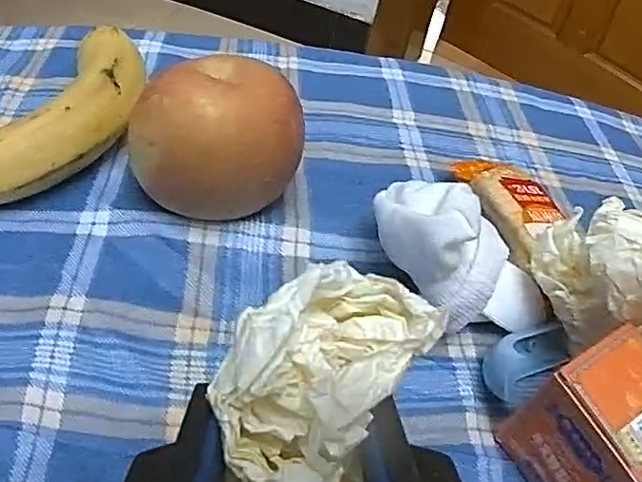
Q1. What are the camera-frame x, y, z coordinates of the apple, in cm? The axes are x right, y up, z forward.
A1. -3.0, 4.0, 20.4

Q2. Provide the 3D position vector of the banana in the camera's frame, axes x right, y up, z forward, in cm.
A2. -10.9, 4.6, 21.7

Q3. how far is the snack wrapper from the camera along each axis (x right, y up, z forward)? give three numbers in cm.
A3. 9.9, 2.2, 25.6

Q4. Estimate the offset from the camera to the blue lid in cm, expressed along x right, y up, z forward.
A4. 8.0, -4.1, 20.1

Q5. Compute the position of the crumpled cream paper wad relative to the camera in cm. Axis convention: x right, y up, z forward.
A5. 0.1, -2.3, 10.8

